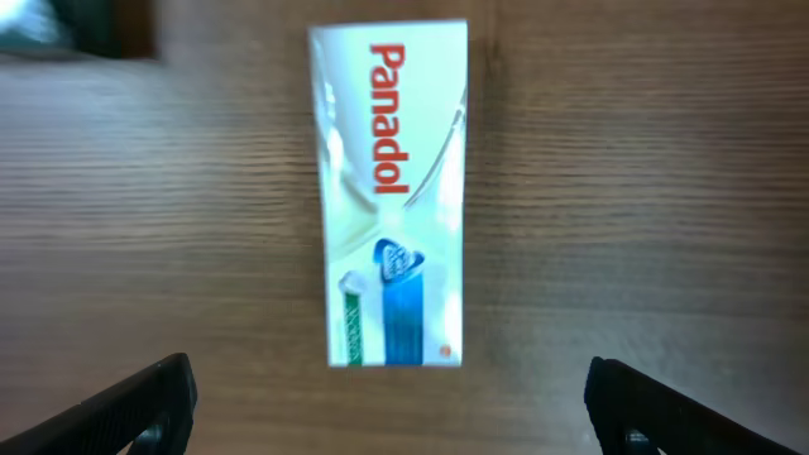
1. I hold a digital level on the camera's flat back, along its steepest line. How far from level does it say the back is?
13 deg.
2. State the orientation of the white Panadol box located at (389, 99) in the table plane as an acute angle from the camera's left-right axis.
89 deg.
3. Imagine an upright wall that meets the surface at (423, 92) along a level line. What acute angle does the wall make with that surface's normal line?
3 deg.
